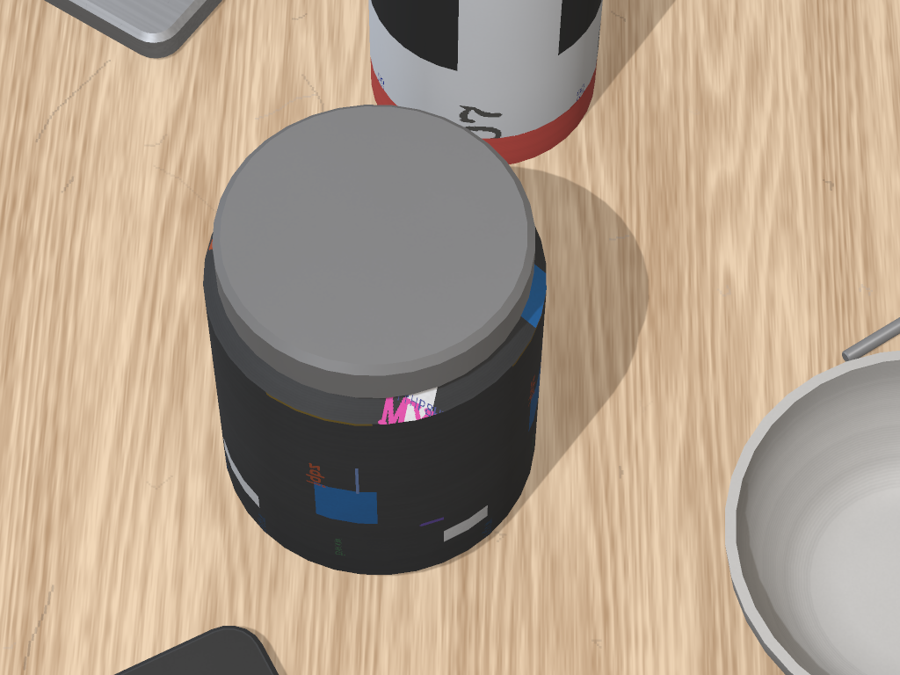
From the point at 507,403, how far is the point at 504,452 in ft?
0.09

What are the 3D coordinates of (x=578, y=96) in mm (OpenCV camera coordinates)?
(39, -72, 828)

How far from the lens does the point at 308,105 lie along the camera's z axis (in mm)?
846

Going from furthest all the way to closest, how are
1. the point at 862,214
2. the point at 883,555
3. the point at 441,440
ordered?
the point at 862,214 > the point at 883,555 > the point at 441,440

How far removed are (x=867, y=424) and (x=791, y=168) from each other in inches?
3.93

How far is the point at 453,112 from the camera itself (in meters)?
0.81

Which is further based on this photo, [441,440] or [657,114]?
[657,114]

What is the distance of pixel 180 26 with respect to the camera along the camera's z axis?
848mm

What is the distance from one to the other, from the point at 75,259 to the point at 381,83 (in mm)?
106

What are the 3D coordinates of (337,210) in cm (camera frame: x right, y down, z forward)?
(-2.8, -3.2, 69.3)

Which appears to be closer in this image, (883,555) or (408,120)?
(408,120)

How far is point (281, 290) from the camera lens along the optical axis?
0.68 m

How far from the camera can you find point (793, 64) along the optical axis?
855mm

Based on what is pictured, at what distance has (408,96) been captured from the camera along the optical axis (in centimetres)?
81.8

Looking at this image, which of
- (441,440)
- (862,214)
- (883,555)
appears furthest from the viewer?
(862,214)

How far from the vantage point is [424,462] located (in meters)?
0.71

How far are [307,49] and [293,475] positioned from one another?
0.610 ft

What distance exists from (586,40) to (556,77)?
1.4 centimetres

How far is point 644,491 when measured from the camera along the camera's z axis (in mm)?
778

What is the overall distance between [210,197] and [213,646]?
0.15 metres

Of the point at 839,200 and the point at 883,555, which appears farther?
the point at 839,200

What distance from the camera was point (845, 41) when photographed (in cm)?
86.0

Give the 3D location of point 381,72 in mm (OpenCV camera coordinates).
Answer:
(-20, -79, 824)
